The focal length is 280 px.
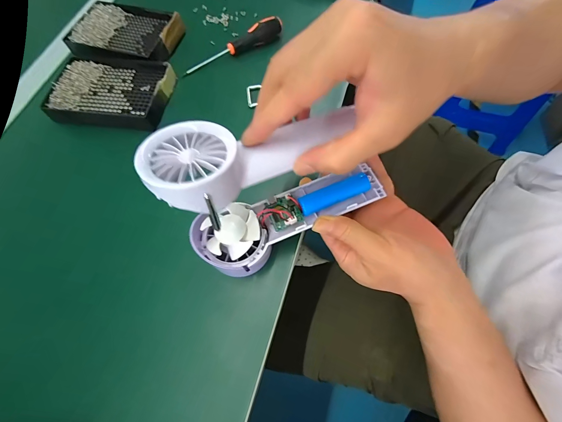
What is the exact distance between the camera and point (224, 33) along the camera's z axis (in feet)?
1.32

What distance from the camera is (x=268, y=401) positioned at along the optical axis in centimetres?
91.9

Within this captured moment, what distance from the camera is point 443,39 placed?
17.5cm

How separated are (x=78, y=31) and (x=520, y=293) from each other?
2.039 feet

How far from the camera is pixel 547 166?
292mm

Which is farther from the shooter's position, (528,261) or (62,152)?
(62,152)

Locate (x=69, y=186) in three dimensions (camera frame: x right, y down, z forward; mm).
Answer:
(-253, -29, 335)

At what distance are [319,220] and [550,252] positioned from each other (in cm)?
23.1

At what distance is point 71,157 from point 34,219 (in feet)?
0.27

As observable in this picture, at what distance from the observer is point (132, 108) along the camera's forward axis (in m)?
0.34

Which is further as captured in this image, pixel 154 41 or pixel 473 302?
pixel 154 41

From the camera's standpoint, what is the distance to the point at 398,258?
0.23 meters

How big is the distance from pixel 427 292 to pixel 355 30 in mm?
204

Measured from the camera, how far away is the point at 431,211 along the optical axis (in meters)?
0.53

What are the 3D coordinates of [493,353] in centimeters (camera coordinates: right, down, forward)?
(18.1, 12.2, 23.9)

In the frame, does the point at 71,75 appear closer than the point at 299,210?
No

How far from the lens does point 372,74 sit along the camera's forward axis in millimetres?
161

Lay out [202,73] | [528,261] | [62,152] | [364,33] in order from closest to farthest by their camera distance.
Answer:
[364,33], [528,261], [62,152], [202,73]

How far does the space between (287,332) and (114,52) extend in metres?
0.48

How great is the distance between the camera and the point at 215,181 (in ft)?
0.54

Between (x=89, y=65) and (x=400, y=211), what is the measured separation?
16.47 inches

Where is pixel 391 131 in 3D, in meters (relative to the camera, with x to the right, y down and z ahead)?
(0.068, -0.049, 0.174)

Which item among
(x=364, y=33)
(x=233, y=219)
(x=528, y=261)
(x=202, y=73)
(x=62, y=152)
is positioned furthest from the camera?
(x=202, y=73)
